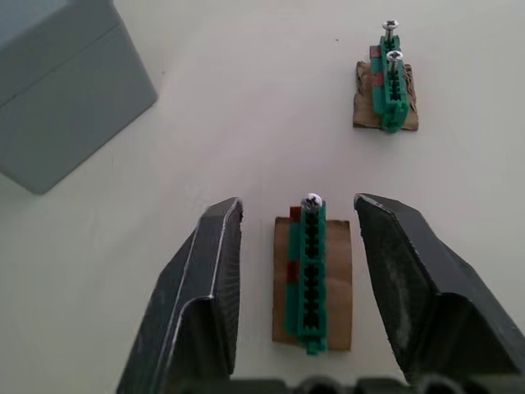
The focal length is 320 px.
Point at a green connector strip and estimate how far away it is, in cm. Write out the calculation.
Location: (311, 271)
Edges: (305, 199), (305, 348)
Size in pixels = 348 − 199 = 149 px
Actual size ≈ 4.8 cm
Depth = focal length × actual size ÷ size in pixels = 320 × 4.8 ÷ 149 = 10.3 cm
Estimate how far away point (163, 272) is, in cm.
6.6
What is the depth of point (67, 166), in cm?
14.7
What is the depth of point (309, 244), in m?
0.11
